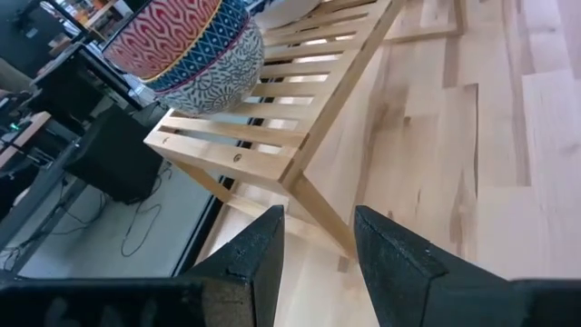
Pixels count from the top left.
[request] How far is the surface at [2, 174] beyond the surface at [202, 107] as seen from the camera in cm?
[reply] 188.9 cm
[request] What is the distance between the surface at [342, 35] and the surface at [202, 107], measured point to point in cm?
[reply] 14.7 cm
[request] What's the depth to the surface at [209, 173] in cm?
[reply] 47.7 cm
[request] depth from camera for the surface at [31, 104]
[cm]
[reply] 242.1 cm
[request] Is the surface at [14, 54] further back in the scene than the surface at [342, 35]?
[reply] yes
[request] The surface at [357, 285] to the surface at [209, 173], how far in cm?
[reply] 29.1 cm
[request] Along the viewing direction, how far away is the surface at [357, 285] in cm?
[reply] 30.0 cm
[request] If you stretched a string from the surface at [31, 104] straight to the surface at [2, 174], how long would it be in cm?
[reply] 64.1 cm
